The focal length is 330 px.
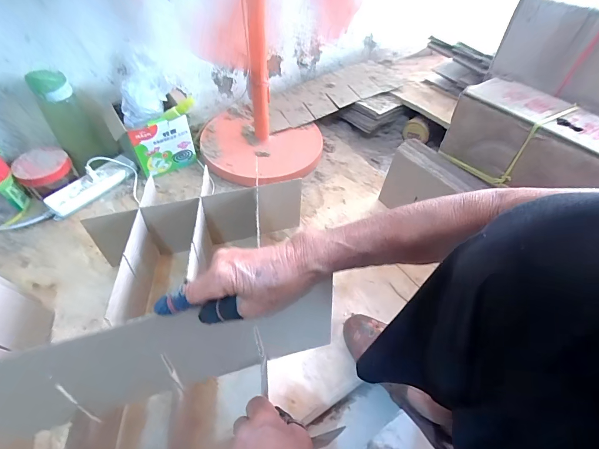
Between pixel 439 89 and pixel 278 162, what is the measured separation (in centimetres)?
59.0

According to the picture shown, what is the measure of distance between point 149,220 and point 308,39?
0.69 meters

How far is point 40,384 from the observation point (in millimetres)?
317

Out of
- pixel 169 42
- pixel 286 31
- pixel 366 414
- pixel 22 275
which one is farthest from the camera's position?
pixel 286 31

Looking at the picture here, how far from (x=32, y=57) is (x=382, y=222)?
77.1 cm

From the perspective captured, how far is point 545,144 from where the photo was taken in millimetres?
518

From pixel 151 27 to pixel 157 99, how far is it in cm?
18.4

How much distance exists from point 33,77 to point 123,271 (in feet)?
1.45

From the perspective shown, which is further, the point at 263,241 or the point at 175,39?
the point at 175,39

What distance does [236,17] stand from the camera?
747mm

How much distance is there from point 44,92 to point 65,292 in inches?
15.27

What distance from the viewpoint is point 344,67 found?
103.4 centimetres

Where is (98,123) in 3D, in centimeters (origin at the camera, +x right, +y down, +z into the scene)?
(-46.3, -23.3, 76.1)

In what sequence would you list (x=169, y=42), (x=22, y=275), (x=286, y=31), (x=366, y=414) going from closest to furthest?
(x=366, y=414) < (x=22, y=275) < (x=169, y=42) < (x=286, y=31)

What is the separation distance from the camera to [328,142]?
902mm

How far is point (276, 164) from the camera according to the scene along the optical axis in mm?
814

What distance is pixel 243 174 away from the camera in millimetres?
770

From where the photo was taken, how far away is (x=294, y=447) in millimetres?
299

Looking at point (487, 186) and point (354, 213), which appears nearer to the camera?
point (487, 186)

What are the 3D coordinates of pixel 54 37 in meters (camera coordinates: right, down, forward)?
(-0.487, -0.372, 0.657)

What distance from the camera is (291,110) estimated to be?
0.93 m

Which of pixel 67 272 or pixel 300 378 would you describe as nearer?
pixel 300 378

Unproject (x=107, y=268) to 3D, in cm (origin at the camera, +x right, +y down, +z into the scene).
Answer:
(-36.6, 8.3, 63.1)
